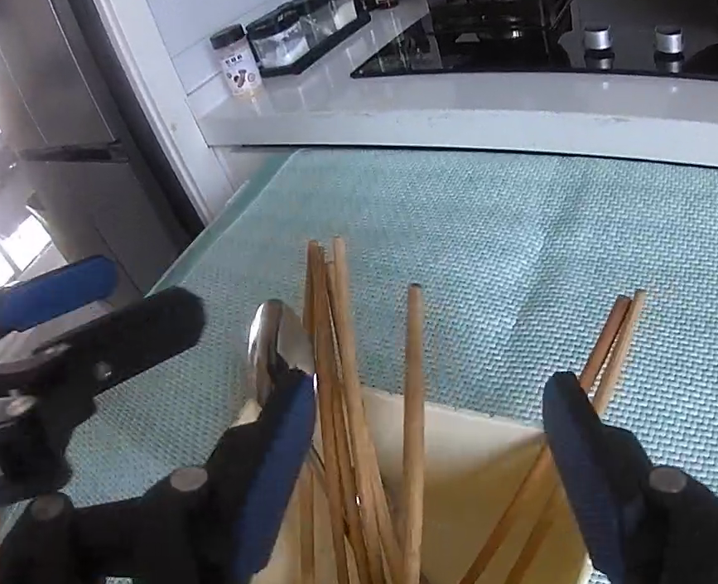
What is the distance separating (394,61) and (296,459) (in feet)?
2.159

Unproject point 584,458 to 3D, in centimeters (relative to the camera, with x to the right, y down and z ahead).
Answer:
(4.3, 3.4, 9.0)

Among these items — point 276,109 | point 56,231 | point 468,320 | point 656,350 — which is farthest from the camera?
point 56,231

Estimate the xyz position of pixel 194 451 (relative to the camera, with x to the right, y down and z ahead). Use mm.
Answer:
(-136, 130, 386)

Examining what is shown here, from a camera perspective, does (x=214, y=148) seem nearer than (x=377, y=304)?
No

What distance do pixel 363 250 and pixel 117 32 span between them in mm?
502

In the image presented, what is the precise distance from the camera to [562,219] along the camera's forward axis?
42.9 cm

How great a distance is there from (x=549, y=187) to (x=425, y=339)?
201 millimetres

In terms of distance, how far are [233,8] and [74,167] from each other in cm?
57.3

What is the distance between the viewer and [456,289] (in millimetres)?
417

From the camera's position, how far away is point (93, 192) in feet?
3.549

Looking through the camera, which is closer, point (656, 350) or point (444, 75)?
point (656, 350)

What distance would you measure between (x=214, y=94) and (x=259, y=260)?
0.395 m

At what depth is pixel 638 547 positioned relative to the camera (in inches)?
2.64

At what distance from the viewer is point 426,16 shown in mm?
791

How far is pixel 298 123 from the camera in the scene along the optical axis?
0.649m

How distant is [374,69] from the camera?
0.656 meters

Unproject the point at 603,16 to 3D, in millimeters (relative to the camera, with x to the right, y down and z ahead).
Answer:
(349, -402, 602)

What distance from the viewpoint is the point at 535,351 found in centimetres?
35.2

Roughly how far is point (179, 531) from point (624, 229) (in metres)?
0.421

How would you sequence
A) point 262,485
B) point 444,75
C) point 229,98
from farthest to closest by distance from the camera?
1. point 229,98
2. point 444,75
3. point 262,485

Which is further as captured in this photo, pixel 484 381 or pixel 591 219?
pixel 591 219

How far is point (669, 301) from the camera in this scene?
335 millimetres
